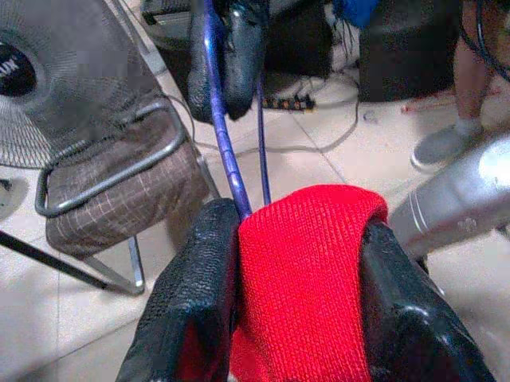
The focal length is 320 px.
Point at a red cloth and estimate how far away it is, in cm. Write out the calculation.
Pixel: (300, 330)
Edge pixels: (241, 280), (359, 288)
Apparent size = sqrt((359 - 241)^2 + (288 - 280)^2) = 118 px
Actual size: about 2.7 cm
Depth = focal length * actual size / apparent size = 320 * 2.7 / 118 = 7.3 cm
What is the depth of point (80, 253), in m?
0.81
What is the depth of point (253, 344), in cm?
7.7
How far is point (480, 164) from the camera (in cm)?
36.5
